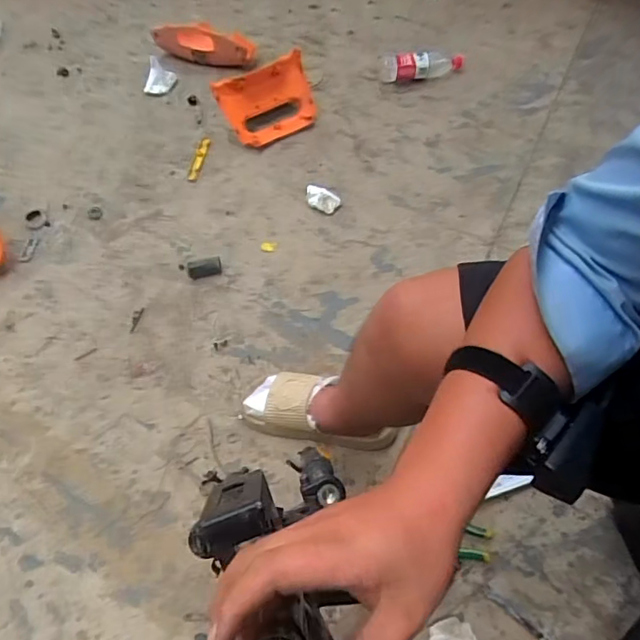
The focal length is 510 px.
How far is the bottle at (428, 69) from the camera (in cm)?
139.6
